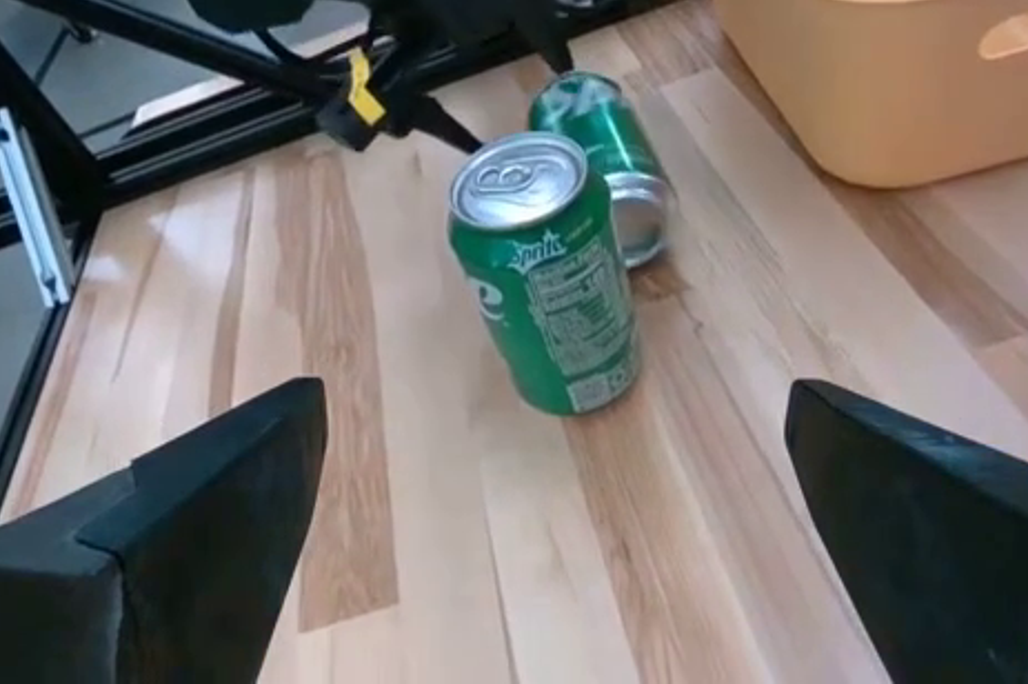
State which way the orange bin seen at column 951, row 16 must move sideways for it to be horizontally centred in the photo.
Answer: Left.
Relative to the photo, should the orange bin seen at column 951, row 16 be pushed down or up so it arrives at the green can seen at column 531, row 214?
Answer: Down.
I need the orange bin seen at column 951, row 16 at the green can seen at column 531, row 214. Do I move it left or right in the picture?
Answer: Left.
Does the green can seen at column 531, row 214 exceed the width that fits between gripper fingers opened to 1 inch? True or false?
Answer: True.
